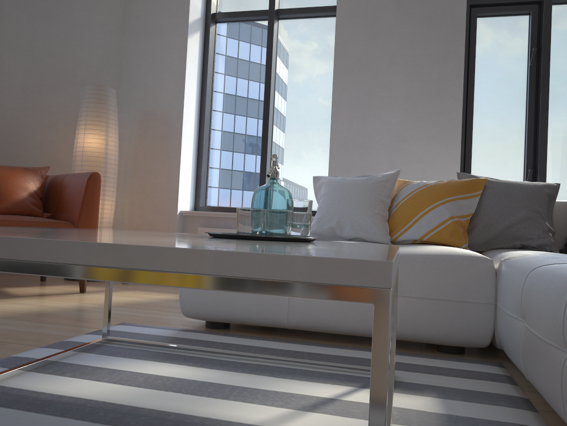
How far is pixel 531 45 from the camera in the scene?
4.02 metres

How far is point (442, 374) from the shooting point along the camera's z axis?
167 centimetres

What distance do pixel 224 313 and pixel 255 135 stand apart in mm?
2695

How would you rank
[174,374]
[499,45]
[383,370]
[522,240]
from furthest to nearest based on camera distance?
[499,45]
[522,240]
[174,374]
[383,370]

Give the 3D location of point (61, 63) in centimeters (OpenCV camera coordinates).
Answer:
(-190, -128, 420)

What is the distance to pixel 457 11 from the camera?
12.4 ft

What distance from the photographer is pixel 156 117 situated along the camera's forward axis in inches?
171

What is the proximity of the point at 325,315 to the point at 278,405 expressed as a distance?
80 centimetres

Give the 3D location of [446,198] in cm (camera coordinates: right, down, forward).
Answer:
(86, -8, 258)

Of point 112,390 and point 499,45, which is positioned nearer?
point 112,390

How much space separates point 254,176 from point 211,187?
1.42 ft

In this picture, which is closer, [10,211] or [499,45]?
[10,211]

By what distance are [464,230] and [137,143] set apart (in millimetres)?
2987

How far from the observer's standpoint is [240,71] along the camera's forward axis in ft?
15.3

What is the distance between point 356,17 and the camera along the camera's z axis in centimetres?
396

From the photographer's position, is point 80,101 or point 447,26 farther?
point 80,101

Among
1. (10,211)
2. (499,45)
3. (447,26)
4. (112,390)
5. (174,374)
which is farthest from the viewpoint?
(499,45)

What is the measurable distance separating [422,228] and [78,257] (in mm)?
2106

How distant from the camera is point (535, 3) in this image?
4.05 meters

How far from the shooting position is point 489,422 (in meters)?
1.25

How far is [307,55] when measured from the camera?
14.8ft

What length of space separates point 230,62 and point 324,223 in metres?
2.58

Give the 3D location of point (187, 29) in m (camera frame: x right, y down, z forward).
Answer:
(-0.84, -1.61, 4.31)
